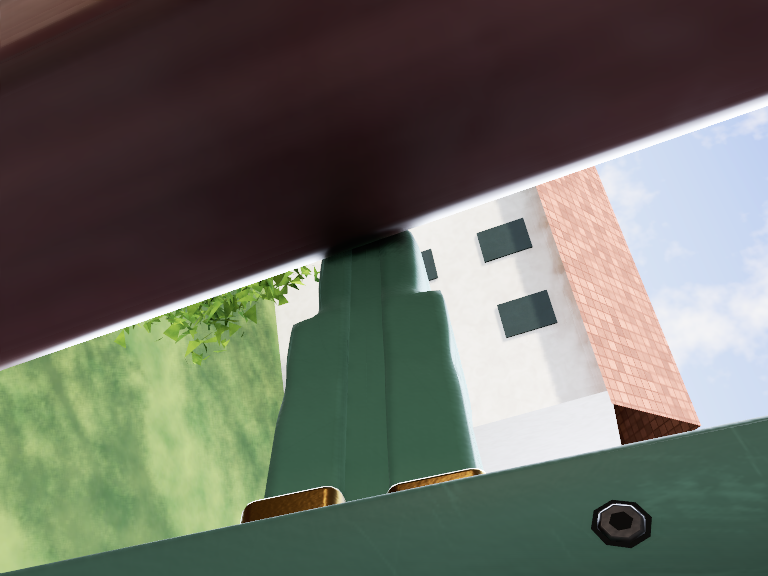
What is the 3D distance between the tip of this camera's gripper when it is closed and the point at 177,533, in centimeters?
1451.8

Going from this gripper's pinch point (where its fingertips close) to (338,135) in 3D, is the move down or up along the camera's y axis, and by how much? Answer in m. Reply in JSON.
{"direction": "up", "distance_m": 0.023}

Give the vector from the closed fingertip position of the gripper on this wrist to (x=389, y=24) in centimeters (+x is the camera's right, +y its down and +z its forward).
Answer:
(0.2, -3.8, -4.4)

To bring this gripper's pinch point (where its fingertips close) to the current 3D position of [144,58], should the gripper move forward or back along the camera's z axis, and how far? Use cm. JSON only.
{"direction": "back", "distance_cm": 4.2}

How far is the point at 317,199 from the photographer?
5.06 inches

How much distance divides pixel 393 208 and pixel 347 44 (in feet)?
0.105

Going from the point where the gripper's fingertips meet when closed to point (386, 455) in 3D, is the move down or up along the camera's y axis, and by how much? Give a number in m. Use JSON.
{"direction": "down", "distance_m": 0.025}

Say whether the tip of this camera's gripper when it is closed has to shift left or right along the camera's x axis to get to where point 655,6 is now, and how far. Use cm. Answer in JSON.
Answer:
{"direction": "right", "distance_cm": 4.4}

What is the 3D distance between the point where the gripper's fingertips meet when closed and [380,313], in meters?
0.034

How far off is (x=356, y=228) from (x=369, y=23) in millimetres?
39

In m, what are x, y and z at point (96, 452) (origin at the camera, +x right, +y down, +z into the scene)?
(-4.920, 2.815, 11.864)

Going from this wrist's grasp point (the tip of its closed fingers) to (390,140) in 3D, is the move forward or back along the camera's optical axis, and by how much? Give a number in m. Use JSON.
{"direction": "back", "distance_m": 0.031}

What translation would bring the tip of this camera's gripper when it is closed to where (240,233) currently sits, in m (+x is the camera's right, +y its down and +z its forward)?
(-0.026, -0.007, -0.020)

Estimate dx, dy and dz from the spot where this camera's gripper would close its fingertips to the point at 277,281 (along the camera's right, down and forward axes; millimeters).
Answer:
(-1634, -97, 10494)

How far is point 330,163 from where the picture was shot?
0.124 m

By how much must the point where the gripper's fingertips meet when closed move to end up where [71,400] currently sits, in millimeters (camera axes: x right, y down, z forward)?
(-5264, 1899, 11528)

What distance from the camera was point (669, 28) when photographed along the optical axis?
0.110 meters

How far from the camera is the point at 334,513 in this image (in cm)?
6.6

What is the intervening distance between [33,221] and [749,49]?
0.423 ft

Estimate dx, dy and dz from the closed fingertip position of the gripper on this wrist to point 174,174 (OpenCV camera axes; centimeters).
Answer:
(-3.6, -1.7, -2.8)
